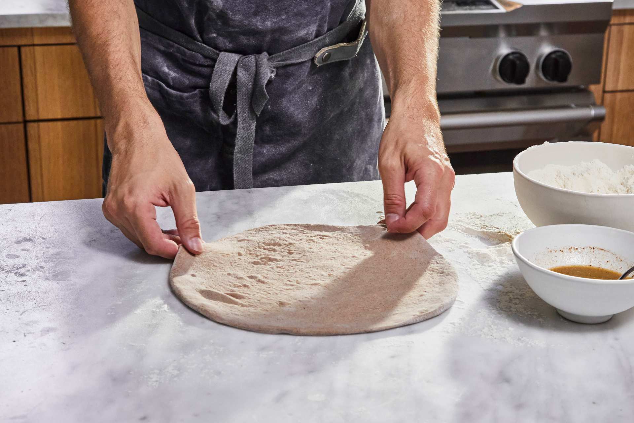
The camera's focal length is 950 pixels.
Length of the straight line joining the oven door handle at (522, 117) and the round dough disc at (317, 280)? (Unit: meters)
1.178 m
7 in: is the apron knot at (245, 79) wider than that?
no
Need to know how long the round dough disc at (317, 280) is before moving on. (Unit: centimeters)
30.2 cm
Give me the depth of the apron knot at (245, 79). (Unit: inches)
51.3 in
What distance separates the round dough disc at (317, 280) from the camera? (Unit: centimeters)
100.0 cm
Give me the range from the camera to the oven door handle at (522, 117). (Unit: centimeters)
205.6 cm
